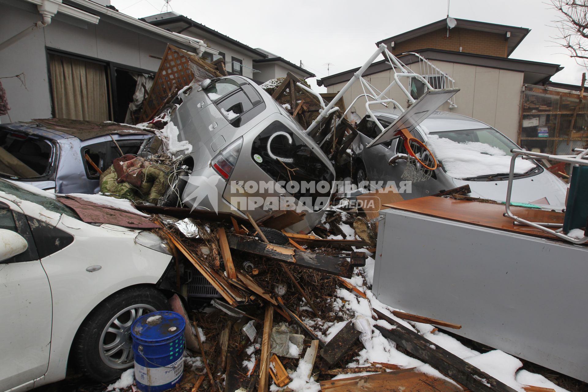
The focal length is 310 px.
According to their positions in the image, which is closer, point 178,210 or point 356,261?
point 356,261

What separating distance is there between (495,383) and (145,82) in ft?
29.0

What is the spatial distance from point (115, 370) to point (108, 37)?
7523mm

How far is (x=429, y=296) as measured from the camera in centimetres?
290

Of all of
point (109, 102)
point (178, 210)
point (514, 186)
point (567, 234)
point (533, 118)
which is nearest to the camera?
point (567, 234)

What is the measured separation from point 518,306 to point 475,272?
0.37 meters

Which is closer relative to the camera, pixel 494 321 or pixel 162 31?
pixel 494 321

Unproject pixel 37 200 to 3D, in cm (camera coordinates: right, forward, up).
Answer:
(-190, 230, -3)

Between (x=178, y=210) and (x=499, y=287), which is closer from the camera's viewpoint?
(x=499, y=287)

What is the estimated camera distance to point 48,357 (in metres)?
1.96

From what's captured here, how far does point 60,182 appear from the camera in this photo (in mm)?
3631

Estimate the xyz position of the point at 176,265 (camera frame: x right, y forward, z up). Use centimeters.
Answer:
(-101, 266, -60)

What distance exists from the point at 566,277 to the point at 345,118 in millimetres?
5332

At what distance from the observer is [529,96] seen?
9547 mm

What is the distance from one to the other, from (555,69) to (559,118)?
5.21ft

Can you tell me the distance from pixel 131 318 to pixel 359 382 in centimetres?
173

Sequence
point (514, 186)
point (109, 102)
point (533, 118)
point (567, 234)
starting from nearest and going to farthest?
point (567, 234) → point (514, 186) → point (109, 102) → point (533, 118)

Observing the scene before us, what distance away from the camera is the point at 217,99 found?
181 inches

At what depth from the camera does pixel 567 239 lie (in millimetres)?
2197

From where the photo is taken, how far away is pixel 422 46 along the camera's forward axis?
1368 centimetres

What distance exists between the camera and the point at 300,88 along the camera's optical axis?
7.01 metres

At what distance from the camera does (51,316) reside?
6.41ft

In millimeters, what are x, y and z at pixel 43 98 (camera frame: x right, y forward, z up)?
(-4931, 6102, 1915)
